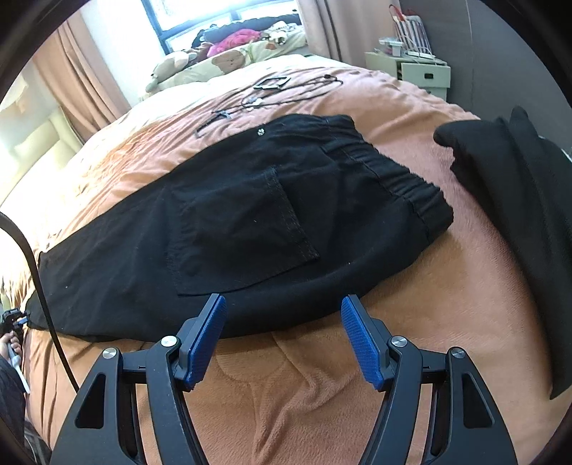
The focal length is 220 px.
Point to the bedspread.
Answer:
(286, 393)

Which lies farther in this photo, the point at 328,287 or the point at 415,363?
the point at 328,287

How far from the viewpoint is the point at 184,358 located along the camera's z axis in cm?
6.8

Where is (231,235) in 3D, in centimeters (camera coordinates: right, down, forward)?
(-4.9, -0.8, 20.2)

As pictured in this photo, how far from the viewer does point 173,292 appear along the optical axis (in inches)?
7.51

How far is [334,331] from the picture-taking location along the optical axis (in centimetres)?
15.3

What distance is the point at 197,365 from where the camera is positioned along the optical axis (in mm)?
70

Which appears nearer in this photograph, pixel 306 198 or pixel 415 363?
pixel 415 363

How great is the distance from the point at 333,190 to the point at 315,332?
121mm

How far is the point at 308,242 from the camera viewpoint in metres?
0.182

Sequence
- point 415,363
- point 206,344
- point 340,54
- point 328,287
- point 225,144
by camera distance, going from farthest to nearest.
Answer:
1. point 340,54
2. point 225,144
3. point 328,287
4. point 206,344
5. point 415,363

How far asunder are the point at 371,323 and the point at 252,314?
0.092 m

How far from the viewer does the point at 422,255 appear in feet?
0.564

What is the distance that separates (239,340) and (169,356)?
0.357ft

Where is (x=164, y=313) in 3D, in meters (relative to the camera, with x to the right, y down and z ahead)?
(-0.108, 0.061, 0.176)

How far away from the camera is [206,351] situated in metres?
0.082

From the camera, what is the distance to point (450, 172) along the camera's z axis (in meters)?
0.222

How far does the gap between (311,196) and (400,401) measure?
6.92 inches
